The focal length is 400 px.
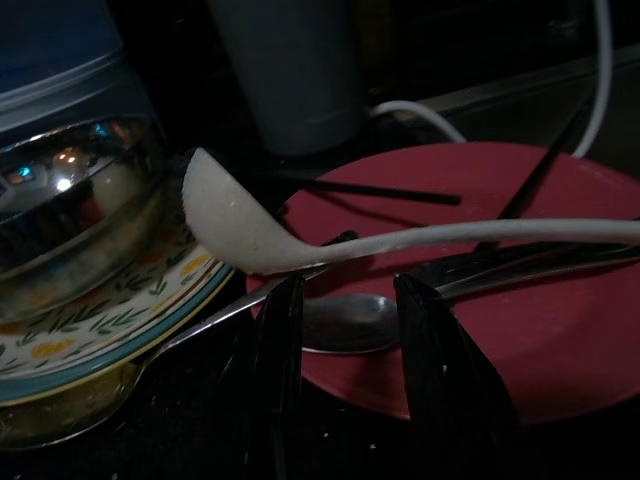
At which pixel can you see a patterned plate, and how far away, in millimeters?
(111, 330), 208 millimeters

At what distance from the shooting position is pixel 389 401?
147mm

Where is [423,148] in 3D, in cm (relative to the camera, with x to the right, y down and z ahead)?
(7.6, -7.4, 29.4)

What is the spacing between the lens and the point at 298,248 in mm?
187

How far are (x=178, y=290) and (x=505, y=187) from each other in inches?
8.10

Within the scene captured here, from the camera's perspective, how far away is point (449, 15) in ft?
1.614

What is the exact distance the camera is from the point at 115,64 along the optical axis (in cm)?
34.3

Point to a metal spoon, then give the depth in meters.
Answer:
(345,322), 0.184 meters

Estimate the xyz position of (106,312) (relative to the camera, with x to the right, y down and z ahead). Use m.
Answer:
(-0.122, 0.036, 0.224)

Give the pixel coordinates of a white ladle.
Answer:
(301, 241)

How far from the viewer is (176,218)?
0.905 feet

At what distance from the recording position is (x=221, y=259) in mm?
202

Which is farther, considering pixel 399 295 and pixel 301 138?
pixel 301 138

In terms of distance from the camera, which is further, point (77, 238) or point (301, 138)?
point (301, 138)

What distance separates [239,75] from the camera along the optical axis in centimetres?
33.8

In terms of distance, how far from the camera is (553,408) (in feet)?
0.433

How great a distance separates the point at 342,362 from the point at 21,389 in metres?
0.154

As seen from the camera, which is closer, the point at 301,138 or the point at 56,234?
the point at 56,234

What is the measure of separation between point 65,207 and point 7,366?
90 mm

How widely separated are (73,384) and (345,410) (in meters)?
0.129
